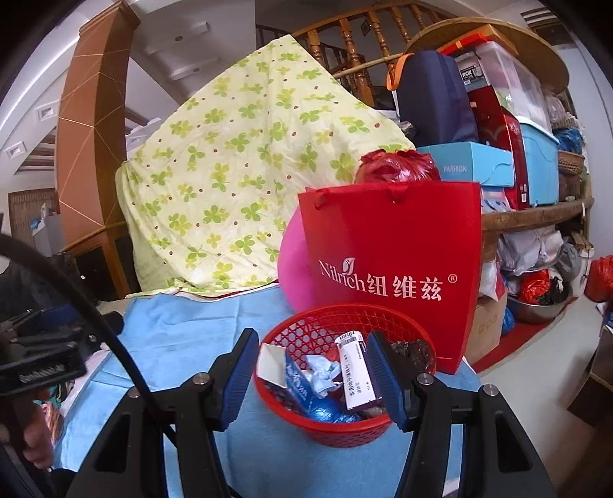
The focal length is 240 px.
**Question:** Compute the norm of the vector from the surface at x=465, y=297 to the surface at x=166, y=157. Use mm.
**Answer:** 1362 millimeters

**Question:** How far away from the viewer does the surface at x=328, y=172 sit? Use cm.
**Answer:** 73.9 centimeters

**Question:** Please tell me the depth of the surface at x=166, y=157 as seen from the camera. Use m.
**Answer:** 0.968 meters

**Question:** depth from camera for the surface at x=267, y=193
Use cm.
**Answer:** 107.4 centimeters

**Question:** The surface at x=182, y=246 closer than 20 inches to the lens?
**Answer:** No

